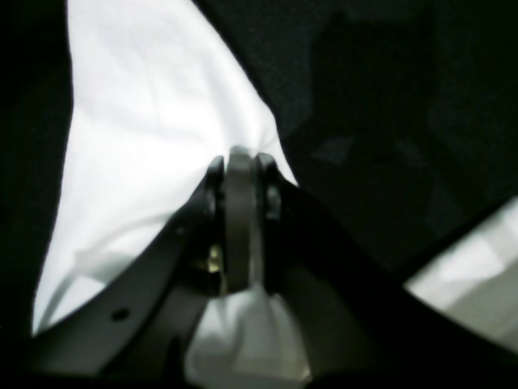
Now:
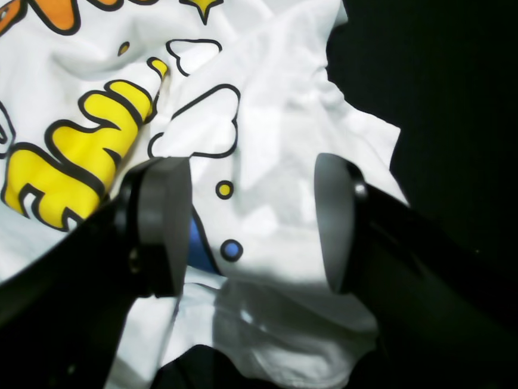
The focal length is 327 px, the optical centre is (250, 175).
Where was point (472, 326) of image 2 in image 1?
on the gripper
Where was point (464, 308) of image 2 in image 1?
on the gripper
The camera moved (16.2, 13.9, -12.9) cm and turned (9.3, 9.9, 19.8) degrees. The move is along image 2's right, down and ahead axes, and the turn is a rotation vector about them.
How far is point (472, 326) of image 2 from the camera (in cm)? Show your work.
Match in image 1: it moves with the camera, so can't triangulate
Depth ≈ 5.1 cm
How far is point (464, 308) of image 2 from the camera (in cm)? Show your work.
Match in image 1: it moves with the camera, so can't triangulate
Depth ≈ 5.2 cm
